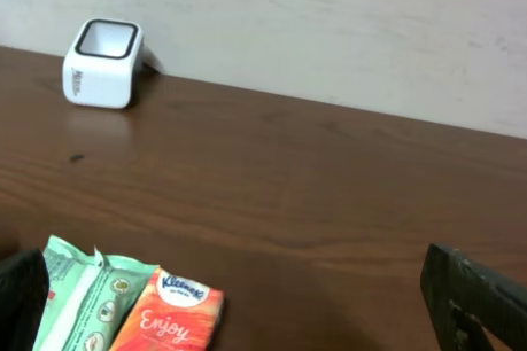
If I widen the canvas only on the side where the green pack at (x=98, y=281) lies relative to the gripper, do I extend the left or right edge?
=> left
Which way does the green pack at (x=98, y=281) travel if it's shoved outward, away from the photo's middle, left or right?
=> left
